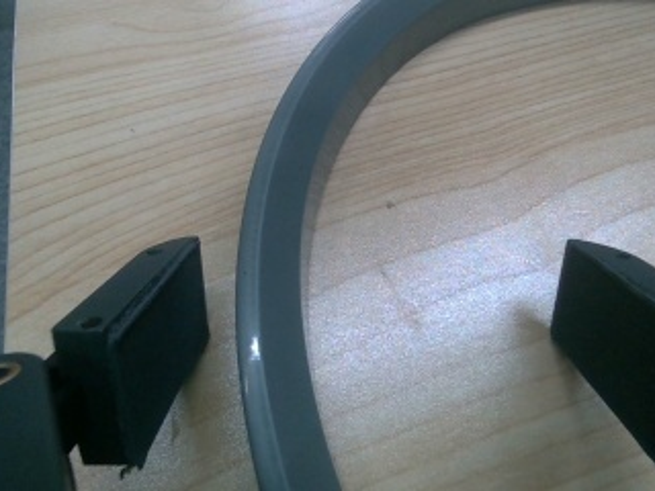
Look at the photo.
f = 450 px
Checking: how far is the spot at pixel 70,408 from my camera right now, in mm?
62mm
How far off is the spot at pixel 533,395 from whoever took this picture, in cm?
9.6cm
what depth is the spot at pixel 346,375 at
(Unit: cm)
9.9cm
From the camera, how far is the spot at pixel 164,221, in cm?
11.9cm
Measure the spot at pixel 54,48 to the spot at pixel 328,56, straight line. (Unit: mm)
101mm
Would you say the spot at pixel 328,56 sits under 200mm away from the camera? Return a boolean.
true
